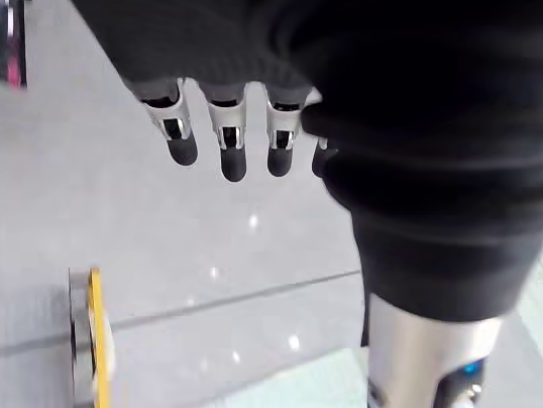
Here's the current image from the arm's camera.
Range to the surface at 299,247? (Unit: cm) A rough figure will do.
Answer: 92cm
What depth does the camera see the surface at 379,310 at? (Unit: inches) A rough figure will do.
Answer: 5in
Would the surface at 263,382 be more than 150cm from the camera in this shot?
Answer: No
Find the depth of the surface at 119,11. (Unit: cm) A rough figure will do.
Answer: 7cm
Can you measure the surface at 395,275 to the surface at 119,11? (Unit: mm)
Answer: 108mm
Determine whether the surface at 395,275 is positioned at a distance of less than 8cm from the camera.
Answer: No
